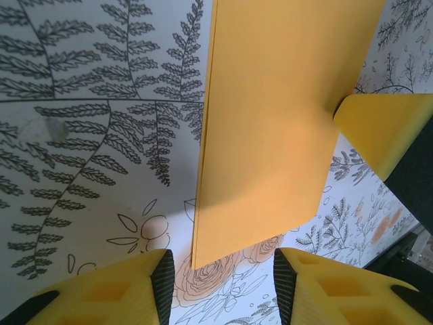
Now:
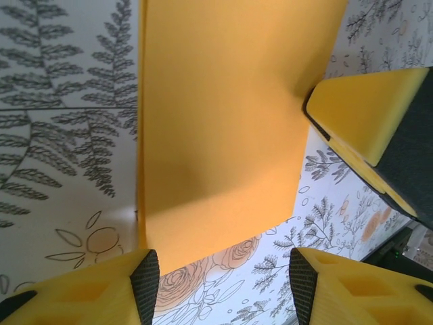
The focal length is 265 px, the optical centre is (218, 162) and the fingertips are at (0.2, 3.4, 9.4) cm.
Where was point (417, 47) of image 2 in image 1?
out of view
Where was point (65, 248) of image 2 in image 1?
[123, 232]
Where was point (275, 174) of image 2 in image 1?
[305, 172]
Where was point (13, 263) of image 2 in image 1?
[80, 244]
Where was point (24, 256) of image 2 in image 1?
[90, 238]
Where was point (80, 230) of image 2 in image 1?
[137, 216]
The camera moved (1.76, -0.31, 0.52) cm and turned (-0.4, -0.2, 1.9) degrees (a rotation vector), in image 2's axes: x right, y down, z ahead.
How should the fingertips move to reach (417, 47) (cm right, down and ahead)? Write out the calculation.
Same point in image 1: out of view, so can't triangulate
Depth by eye ≈ 19.5 cm
Right of the camera ≈ 14.9 cm
Down from the camera ≈ -8.7 cm
Offset = (right, down, depth) - fingertips = (14.9, -8.7, 19.5) - (0.2, 3.4, 9.4) = (14.7, -12.1, 10.1) cm
Between the fingers? no
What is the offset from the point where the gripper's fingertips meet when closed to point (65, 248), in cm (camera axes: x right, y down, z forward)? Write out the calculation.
Same point in image 1: (123, 232)
Lens distortion: small
Without the rotation = (123, 232) rotated by (0.4, 0.2, -1.9) degrees = (127, 233)
Shift in x = 127 - 65 = 62 px
Pixels from centre = 127 - 218 = -91 px
Depth = (focal length · move right - pixels from centre · move ahead) / shift = (265 · 1.76 - (-91) · 0.52) / 62 = (466.4 - (-47.32)) / 62 = 513.72 / 62 = 8.3 cm
Right of the camera = (x - centre x) · depth / focal length = (65 - 218) · 8.3 / 265 = -4.8 cm
Down from the camera = (y - centre y) · depth / focal length = (248 - 162) · 8.3 / 265 = 2.7 cm
Offset = (right, down, depth) - fingertips = (-4.8, 2.7, 8.3) - (0.2, 3.4, 9.4) = (-5.0, -0.7, -1.1) cm
Between the fingers? no
